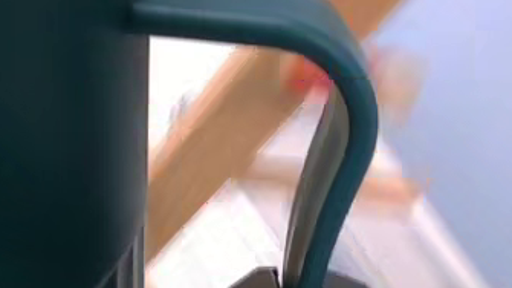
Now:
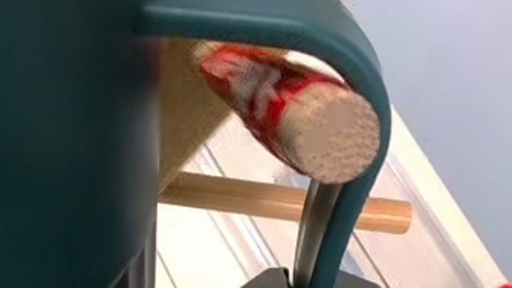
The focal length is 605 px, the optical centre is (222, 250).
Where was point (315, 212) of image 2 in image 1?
on the gripper
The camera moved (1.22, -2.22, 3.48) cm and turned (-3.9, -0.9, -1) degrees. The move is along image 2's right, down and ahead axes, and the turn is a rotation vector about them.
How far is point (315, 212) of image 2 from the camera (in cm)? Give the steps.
Same point in image 1: it moves with the camera, so can't triangulate
Estimated depth ≈ 7.4 cm
